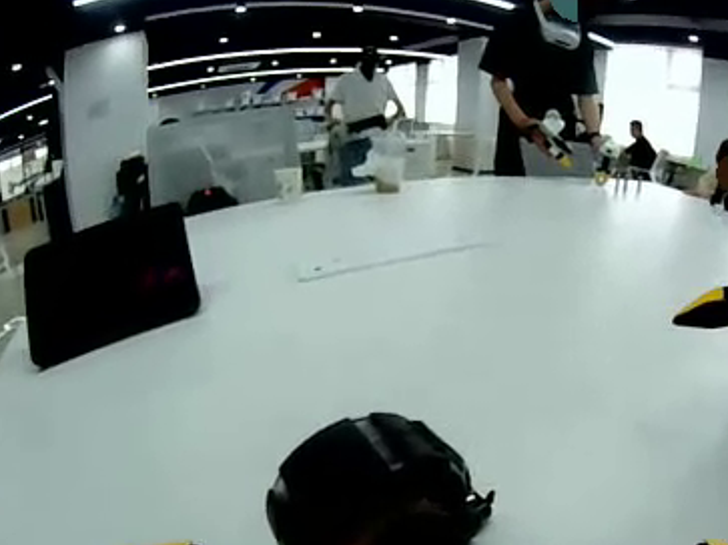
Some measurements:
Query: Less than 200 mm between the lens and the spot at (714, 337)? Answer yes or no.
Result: No.
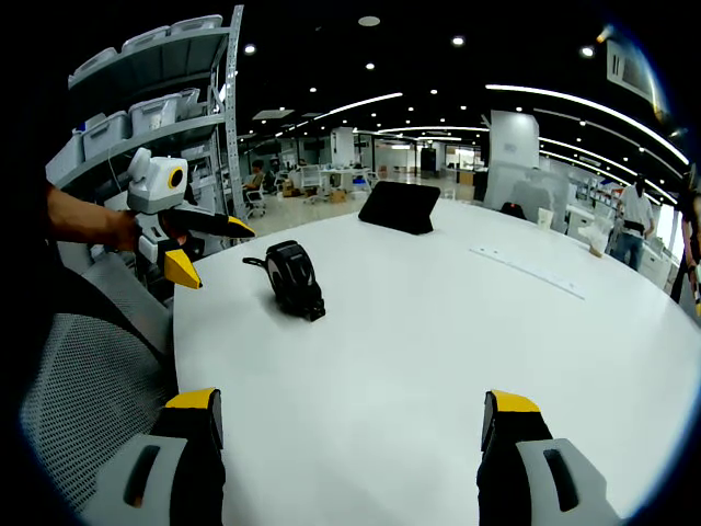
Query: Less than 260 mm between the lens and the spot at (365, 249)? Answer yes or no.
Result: No.
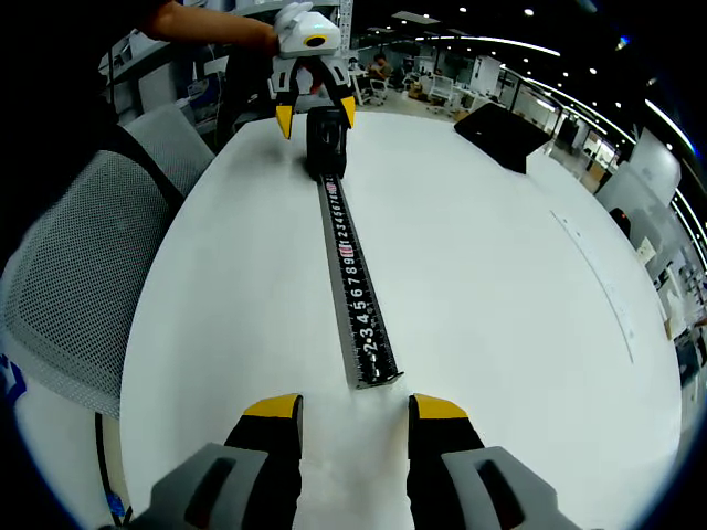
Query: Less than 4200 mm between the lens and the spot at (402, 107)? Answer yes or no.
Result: Yes.
